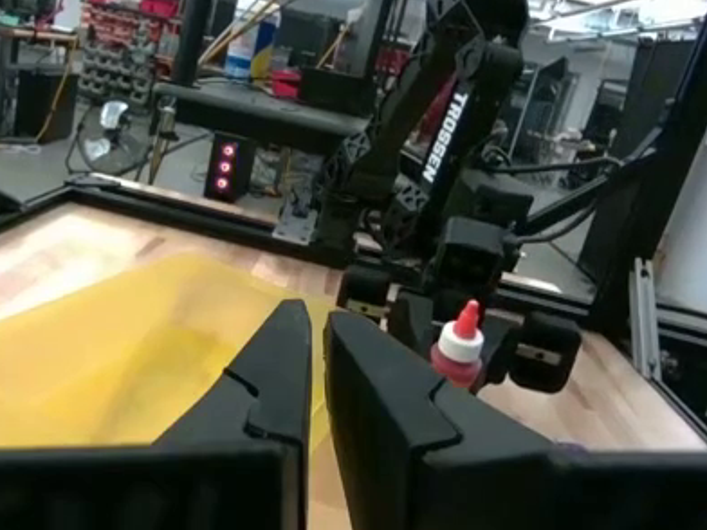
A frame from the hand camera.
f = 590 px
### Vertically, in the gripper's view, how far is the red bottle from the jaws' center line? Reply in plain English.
Target offset 0.158 m down.

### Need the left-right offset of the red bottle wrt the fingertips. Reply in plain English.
Should be 0.113 m to the right.

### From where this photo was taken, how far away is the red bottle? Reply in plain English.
It's about 0.391 m away.

